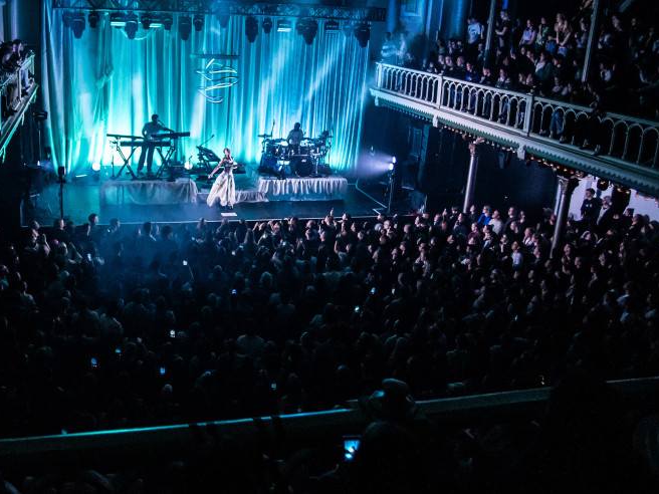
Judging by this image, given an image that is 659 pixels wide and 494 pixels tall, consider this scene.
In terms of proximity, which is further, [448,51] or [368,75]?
[368,75]

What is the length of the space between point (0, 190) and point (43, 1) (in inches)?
273

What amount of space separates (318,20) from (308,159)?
4441 mm

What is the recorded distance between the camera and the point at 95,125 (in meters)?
18.9

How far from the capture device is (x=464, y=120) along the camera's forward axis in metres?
15.0

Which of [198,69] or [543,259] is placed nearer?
[543,259]

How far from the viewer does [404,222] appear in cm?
1566

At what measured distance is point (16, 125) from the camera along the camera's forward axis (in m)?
11.2

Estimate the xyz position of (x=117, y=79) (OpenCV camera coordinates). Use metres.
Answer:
(-6.19, -4.88, 18.82)

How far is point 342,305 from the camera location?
8.23 metres

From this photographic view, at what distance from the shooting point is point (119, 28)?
59.8 ft

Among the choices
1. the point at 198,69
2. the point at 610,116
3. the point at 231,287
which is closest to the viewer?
the point at 231,287

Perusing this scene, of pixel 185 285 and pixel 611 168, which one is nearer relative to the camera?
pixel 185 285

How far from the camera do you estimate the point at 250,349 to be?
6706mm

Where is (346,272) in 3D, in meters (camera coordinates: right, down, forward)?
(0.23, 0.37, 9.54)

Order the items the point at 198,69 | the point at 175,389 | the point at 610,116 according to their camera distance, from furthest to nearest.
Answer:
the point at 198,69 > the point at 610,116 > the point at 175,389

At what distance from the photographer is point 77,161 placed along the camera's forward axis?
1892 centimetres

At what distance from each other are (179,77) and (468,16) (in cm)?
842

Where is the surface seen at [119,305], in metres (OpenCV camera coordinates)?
(-2.41, 0.67, 7.40)

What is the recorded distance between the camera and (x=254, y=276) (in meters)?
9.15

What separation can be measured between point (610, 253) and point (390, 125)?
1114 cm

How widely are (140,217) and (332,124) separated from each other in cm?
792

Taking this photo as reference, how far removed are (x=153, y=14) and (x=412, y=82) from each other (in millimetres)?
6923
